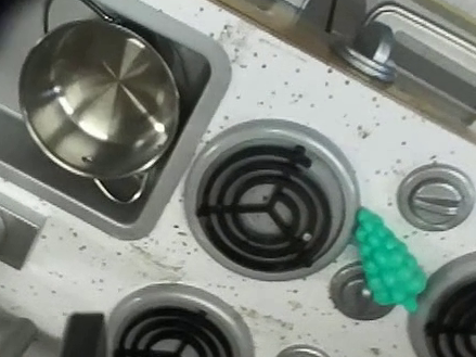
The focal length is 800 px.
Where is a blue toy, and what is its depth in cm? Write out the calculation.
Pixel: (390, 259)
Endpoints: (355, 220), (415, 310)
Apparent size = sqrt((415 - 355)**2 + (310 - 220)**2) = 108 px
Real size ~ 8.1 cm
Depth = focal length * real size / apparent size = 800 * 8.1 / 108 = 60.0 cm
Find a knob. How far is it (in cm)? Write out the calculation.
Pixel: (354, 293)
Endpoints: (338, 271), (373, 319)
Apparent size = sqrt((373 - 338)**2 + (319 - 271)**2) = 59 px
Real size ~ 4.9 cm
Depth = focal length * real size / apparent size = 800 * 4.9 / 59 = 66.4 cm
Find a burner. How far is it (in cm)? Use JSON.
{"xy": [271, 202], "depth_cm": 61.1}
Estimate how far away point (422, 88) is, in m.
0.630
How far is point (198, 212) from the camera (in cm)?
63.0
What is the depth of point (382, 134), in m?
0.574
